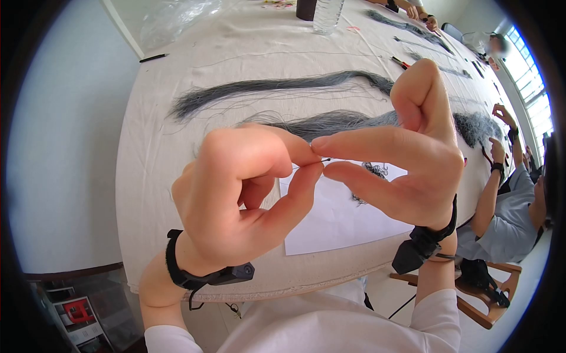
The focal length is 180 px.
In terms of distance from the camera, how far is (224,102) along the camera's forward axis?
31.5cm

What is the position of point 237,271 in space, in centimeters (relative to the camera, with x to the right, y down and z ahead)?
(-4.9, 10.3, 17.1)

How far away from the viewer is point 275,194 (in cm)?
28.1

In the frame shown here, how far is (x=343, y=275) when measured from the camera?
0.25 meters

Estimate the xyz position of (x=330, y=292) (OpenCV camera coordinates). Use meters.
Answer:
(0.109, 0.267, 0.344)

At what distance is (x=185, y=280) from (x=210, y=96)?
0.32m

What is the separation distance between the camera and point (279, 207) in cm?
11.0

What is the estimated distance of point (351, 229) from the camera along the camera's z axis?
267 millimetres

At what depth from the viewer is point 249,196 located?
11.8 cm

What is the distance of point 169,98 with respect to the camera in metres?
0.31

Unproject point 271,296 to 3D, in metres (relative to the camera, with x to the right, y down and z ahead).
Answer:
(-0.018, 0.193, 0.242)

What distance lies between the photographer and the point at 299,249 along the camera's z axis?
0.852 ft

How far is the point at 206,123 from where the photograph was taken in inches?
11.89
